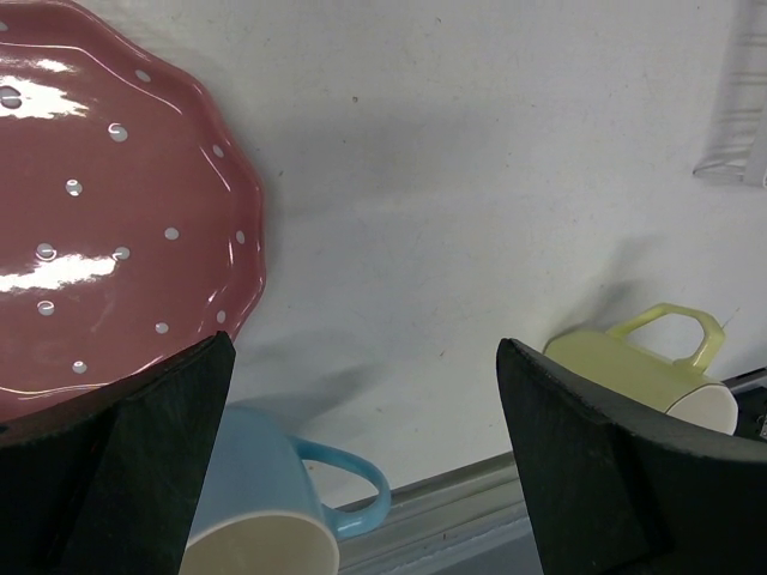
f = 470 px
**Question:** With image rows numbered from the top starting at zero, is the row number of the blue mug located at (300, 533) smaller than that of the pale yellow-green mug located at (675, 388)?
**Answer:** no

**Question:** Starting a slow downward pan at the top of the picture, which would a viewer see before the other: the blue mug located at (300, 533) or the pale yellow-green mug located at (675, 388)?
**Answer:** the pale yellow-green mug

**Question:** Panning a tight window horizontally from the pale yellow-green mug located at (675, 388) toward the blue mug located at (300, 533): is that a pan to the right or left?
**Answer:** left

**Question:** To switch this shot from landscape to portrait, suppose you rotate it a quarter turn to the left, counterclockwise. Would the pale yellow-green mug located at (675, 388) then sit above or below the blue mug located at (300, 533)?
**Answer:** above

